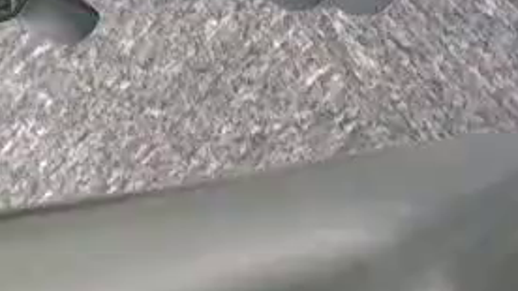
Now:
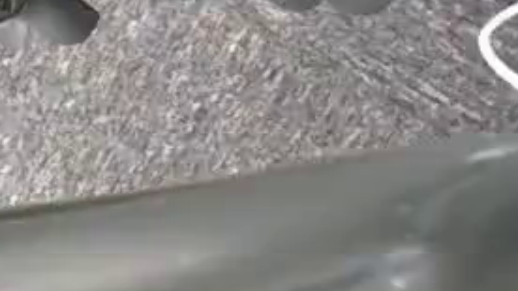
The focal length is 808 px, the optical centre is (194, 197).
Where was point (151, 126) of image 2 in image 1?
[203, 136]
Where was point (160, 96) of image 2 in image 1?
[221, 108]
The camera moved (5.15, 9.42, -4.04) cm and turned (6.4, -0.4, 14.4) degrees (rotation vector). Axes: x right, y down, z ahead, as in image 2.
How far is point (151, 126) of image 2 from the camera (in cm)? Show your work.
Same point in image 1: (203, 136)
Lens distortion: small
Without the rotation = (203, 136) rotated by (-6.4, 0.4, -14.4) degrees = (204, 224)
Shift in y = 224 - 126 = 98 px
Pixels from centre = 224 - 197 = 27 px
Depth = (focal length * move down - pixels from centre * move ahead) / shift = (808 * 9.42 - 27 * (-4.04)) / 98 = (7611.36 - (-109.08)) / 98 = 7720.44 / 98 = 78.8 cm
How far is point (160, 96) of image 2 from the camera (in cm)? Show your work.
Same point in image 1: (221, 108)
Lens distortion: small
Without the rotation = (221, 108) rotated by (-6.4, 0.4, -14.4) degrees = (215, 193)
Shift in y = 193 - 96 = 97 px
Pixels from centre = 193 - 197 = -4 px
Depth = (focal length * move down - pixels from centre * move ahead) / shift = (808 * 9.42 - (-4) * (-4.04)) / 97 = (7611.36 - 16.16) / 97 = 7595.2 / 97 = 78.3 cm
